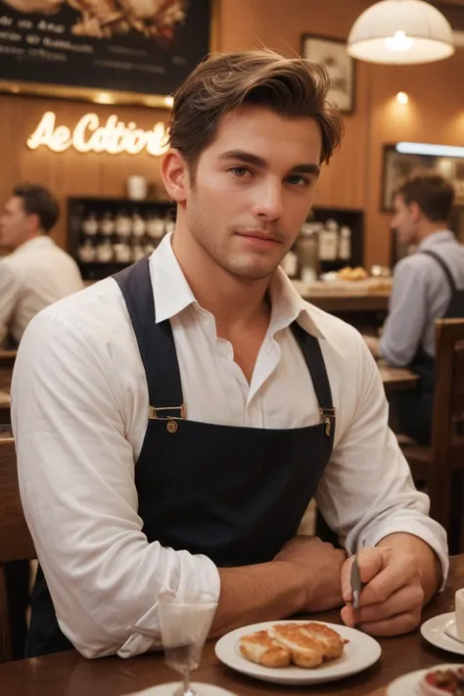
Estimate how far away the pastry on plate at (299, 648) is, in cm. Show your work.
Edges: (238, 644), (345, 644)
Real size ≈ 13.9 cm
Size in pixels = 345 − 238 = 107 px
Focal length ≈ 960 px
Depth = focal length × real size / size in pixels = 960 × 13.9 / 107 = 124.7 cm
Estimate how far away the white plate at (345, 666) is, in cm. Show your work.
Edges: (215, 653), (381, 653)
Real size ≈ 21.6 cm
Size in pixels = 381 − 215 = 166 px
Depth = focal length × real size / size in pixels = 960 × 21.6 / 166 = 124.9 cm
